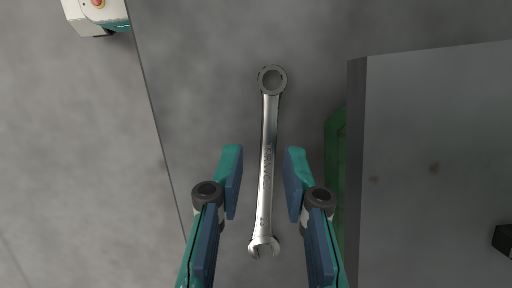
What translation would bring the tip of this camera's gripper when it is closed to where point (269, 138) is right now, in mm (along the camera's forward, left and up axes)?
(29, -6, 23)

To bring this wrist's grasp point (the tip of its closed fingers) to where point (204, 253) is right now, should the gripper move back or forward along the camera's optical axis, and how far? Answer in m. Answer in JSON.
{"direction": "back", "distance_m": 0.062}

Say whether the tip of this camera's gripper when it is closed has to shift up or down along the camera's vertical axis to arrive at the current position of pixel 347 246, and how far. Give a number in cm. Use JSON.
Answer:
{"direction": "down", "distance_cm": 4.7}

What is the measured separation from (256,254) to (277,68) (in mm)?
164

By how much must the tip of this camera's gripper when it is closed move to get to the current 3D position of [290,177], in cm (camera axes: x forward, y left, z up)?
(-1.9, -1.4, 0.0)

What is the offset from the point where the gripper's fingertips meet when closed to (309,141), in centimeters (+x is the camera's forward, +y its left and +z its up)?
(3.6, -3.9, 2.0)

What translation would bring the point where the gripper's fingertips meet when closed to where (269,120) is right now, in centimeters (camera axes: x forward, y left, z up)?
(2.4, -0.6, 3.6)

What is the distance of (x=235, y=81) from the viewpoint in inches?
6.19

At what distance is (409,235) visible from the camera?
11.4 centimetres

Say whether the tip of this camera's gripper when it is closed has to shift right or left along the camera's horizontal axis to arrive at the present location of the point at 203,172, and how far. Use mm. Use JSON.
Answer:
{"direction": "left", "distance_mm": 49}

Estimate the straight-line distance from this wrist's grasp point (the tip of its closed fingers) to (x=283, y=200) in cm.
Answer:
6.4

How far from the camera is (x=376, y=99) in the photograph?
93 mm

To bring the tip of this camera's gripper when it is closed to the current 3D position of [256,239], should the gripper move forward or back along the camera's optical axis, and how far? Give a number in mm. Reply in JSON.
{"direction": "forward", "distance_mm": 57}

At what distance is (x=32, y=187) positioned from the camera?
3.721ft

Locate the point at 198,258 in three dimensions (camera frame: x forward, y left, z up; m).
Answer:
(0.072, 0.020, -0.039)

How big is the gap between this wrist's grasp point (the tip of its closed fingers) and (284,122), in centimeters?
5.1

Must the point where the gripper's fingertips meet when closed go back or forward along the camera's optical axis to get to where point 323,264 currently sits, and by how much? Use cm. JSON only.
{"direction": "back", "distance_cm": 6.4}

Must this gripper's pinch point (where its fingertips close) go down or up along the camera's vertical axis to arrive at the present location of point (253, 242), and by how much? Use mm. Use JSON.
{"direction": "down", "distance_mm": 72}
